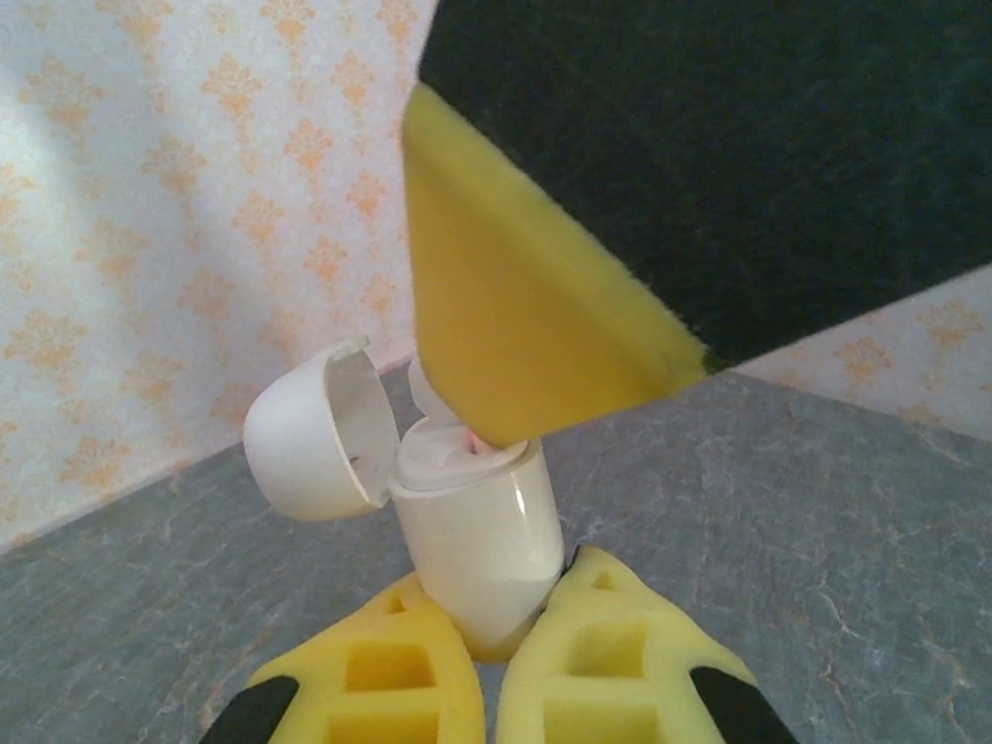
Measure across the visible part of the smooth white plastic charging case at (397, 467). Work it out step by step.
True span ≈ 4.2 cm
Edges: (279, 379), (552, 583)
Apparent span = √((552 - 279)² + (583 - 379)²) = 341 px
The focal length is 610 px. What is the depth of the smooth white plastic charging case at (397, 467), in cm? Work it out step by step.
Distance from the camera = focal length · true span / apparent span = 610 · 4.2 / 341 = 7.5 cm
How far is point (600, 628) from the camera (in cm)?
6.9
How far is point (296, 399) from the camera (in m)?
0.073
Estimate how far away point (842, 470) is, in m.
0.574
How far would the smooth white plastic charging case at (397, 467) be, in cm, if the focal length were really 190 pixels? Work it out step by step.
Distance from the camera = focal length · true span / apparent span = 190 · 4.2 / 341 = 2.3 cm
